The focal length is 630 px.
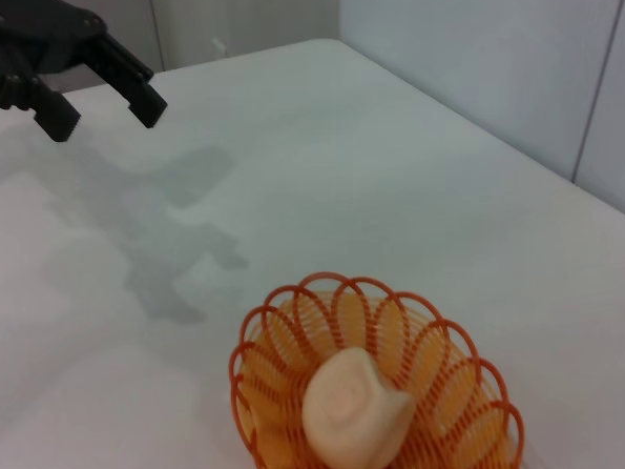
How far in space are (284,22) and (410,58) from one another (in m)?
0.483

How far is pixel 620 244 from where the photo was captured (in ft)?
1.704

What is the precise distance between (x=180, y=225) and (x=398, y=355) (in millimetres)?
240

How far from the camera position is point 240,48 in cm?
141.2

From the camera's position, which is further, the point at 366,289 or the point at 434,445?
the point at 366,289

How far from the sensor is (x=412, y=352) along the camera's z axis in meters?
0.376

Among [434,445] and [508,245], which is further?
[508,245]

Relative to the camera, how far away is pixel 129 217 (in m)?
0.547

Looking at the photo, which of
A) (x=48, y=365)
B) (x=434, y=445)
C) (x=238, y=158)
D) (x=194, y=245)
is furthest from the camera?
(x=238, y=158)

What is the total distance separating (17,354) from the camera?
1.395 ft

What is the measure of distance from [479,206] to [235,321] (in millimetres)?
247

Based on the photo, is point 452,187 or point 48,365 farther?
point 452,187

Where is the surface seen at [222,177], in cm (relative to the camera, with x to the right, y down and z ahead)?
(-8.5, -5.4, 59.7)

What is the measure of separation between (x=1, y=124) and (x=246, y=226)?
0.322 m

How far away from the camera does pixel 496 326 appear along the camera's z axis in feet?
1.462

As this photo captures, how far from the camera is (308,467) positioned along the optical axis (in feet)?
1.094

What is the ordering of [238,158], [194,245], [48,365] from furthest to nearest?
[238,158] > [194,245] > [48,365]

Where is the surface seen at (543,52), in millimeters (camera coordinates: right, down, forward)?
(207, -164, 576)

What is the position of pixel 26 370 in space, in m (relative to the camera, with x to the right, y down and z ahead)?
(-0.184, 0.088, 0.415)

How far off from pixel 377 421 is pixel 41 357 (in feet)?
0.777

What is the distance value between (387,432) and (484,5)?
455 mm

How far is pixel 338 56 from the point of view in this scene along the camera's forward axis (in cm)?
82.4

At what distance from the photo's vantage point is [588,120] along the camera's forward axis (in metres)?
0.559
